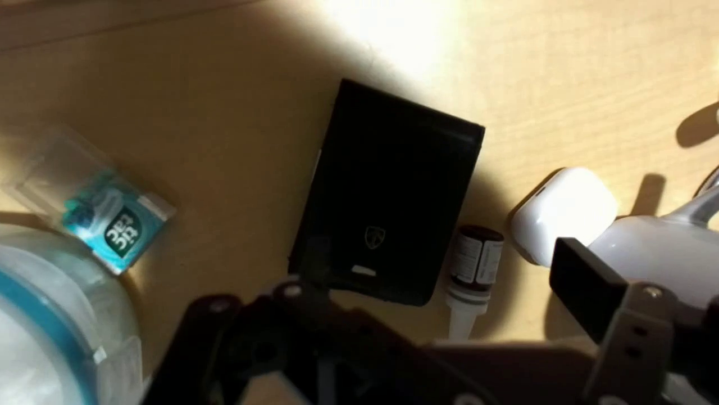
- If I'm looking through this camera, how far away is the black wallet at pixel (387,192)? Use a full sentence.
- The estimated depth of the black wallet at pixel (387,192) from the camera is 22.2 centimeters.
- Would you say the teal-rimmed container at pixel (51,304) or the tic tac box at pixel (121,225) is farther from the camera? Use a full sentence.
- From the camera's viewpoint, the farther of the teal-rimmed container at pixel (51,304) and the tic tac box at pixel (121,225) is the tic tac box.
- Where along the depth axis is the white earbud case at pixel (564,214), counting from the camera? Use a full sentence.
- Looking through the camera, the white earbud case at pixel (564,214) is about 25.2 centimeters away.
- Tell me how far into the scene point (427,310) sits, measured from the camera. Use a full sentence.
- The depth of point (427,310) is 26.4 centimeters.
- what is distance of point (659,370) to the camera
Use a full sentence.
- Seen from the camera, point (659,370) lies at a depth of 8.0 centimeters.
